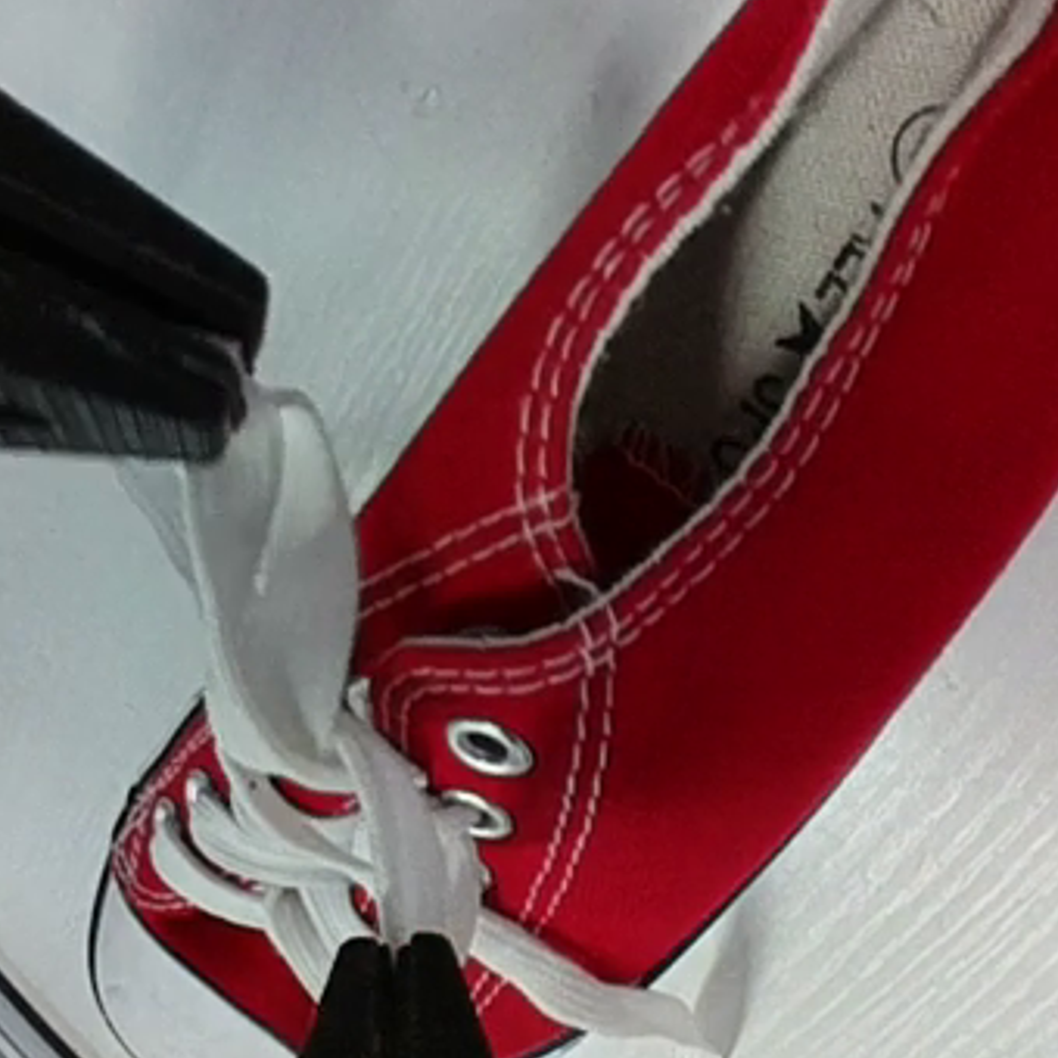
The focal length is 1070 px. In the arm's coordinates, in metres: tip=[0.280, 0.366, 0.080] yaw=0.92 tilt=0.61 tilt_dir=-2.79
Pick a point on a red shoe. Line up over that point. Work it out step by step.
Red shoe: at (903, 365)
Spot straight below the gripper: (480, 908)
Error right in the picture: about 0.035 m
Error up in the picture: about 0.057 m
Picture right, in the arm's axes = (cos(yaw), sin(yaw)) = (cos(0.92), sin(0.92)) = (0.606, 0.796)
Picture up, in the arm's axes = (-sin(yaw), cos(yaw)) = (-0.796, 0.606)
Move = error right * picture right + error up * picture up = 0.035 * (0.606, 0.796) + 0.057 * (-0.796, 0.606) = (-0.024, 0.062) m
New position = tip + move = (0.280, 0.366) + (-0.024, 0.062) = (0.256, 0.428) m
Length of the move = sqrt((-0.024)^2 + 0.062^2) = 0.066 m
Lined up before the move (within 0.02 m)? 0.066 >= 0.02, so no
